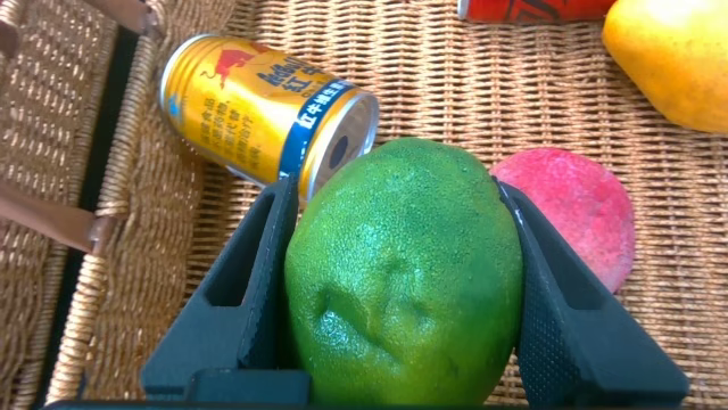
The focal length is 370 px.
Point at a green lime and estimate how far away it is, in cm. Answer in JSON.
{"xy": [404, 273], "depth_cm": 8.1}
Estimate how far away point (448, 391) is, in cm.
8.1
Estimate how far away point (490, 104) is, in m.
0.22
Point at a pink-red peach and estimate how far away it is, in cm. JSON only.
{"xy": [569, 211], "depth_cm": 12.7}
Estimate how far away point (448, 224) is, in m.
0.09
